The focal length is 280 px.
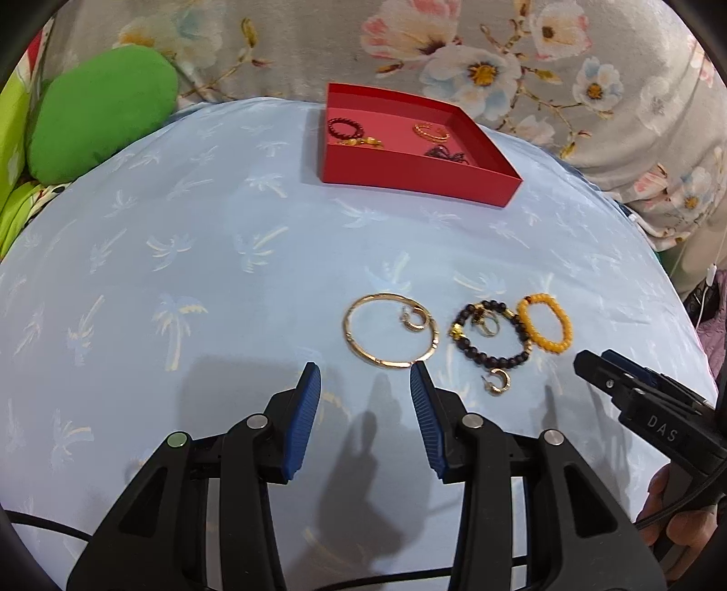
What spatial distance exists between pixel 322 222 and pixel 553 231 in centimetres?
32.1

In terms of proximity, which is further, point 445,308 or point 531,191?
point 531,191

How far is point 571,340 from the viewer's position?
19.9cm

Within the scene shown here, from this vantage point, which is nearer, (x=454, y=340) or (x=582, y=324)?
(x=454, y=340)

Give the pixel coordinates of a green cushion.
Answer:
[100,109]

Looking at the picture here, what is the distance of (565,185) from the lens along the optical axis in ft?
1.477

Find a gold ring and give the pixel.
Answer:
[490,326]

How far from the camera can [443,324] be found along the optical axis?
18.9cm

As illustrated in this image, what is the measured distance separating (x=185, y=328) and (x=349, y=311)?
0.108 metres

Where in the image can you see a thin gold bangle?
(348, 328)

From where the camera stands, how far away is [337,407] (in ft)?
0.468

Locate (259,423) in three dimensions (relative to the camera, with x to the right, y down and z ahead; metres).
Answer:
(-0.031, 0.039, 0.074)

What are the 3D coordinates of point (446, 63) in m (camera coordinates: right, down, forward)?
(0.168, -0.468, 0.402)

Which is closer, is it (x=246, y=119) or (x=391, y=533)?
(x=391, y=533)

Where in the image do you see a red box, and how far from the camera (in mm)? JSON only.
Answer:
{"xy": [409, 175], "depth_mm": 276}

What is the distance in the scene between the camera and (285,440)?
0.071 metres

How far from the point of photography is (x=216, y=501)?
96mm

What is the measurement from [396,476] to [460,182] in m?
0.292

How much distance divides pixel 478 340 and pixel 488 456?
0.136 m

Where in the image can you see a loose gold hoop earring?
(498, 381)

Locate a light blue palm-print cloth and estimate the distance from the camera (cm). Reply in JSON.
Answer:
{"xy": [205, 255], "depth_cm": 18.7}

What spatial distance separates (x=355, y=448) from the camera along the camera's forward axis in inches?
5.12

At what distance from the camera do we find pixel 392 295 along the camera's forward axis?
0.194 m
